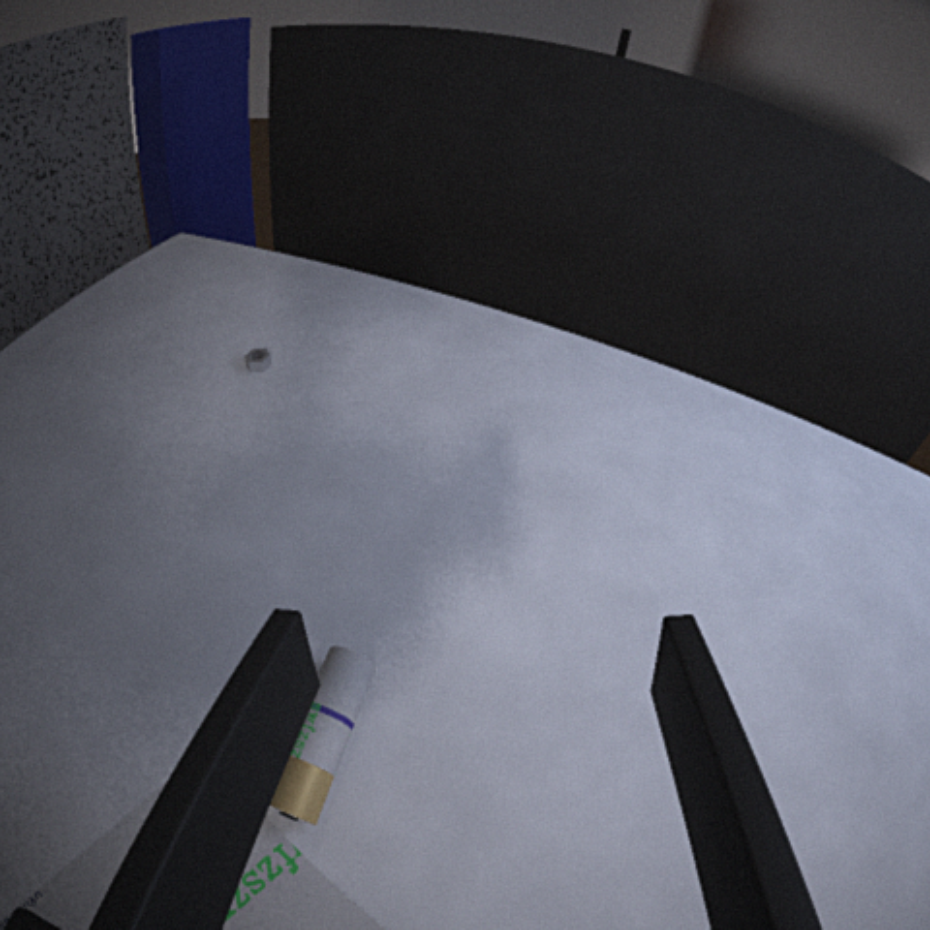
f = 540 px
Gripper needs to face the nut. What's the shift across and up/down in centimetres? Round it. Return JSON. Use signs: + is left and up. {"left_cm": 17, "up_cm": 3}
How far must the end effector move forward until its tips are level with the nut in centimetres? Round it. Return JSON. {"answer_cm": 25}
what in-plane offset gets the end effector aligned with the battery in the wrist cam view
Use centimetres. Round it. Return JSON. Use signs: + is left and up. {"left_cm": 6, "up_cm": -8}
What forward distance along the gripper's axis separates the fingertips from the battery in centimetres? Round it. Return JSON. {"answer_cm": 4}
